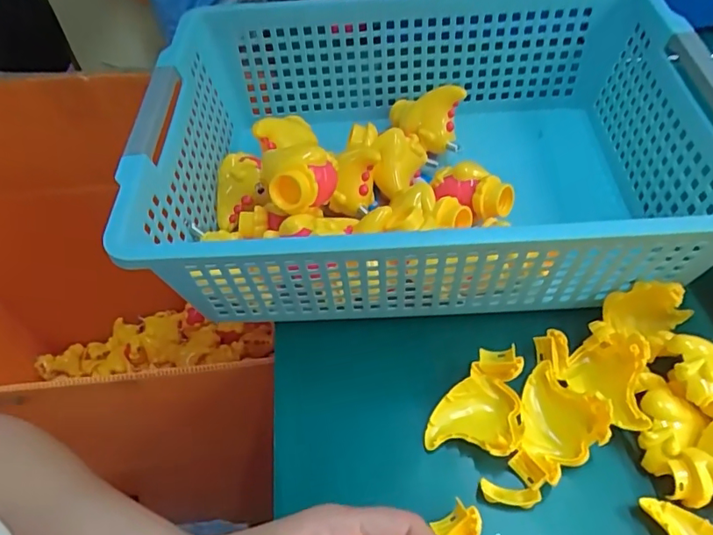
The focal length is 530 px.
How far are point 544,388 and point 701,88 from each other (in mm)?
230

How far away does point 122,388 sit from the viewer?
1.372 ft

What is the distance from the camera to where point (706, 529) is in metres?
0.29

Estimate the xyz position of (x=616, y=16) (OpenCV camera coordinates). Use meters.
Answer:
(0.217, -0.209, 0.442)

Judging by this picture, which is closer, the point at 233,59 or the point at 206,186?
the point at 206,186

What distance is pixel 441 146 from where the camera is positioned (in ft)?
1.51

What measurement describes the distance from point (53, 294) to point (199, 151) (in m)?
0.76

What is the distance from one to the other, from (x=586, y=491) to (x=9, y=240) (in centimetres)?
91.7

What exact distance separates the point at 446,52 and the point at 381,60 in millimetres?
58

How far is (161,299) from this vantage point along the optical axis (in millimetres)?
1017

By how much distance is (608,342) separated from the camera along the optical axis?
0.34 m

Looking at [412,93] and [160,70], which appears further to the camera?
[412,93]

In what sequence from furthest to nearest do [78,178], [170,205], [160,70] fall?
[78,178] > [160,70] > [170,205]

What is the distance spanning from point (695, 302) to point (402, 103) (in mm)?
300

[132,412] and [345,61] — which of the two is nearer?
[132,412]

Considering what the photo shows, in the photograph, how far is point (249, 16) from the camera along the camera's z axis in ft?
1.49

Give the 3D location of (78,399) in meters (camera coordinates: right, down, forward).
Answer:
(-0.219, 0.104, 0.418)

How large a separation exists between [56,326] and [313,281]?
37.68 inches

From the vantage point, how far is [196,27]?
0.45 metres

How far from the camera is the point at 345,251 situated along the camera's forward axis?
0.29 metres

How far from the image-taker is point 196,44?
0.45 meters

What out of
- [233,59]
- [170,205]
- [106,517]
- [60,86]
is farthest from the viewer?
[60,86]

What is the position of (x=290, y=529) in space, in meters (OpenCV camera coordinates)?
(-0.031, 0.123, 0.250)
